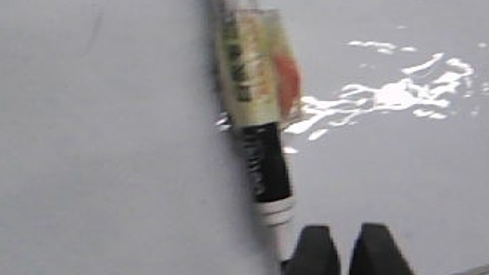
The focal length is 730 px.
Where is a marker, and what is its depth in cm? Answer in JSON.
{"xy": [244, 61], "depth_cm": 24.9}
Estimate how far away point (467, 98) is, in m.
0.295
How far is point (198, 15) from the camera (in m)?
0.273
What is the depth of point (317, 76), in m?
0.282
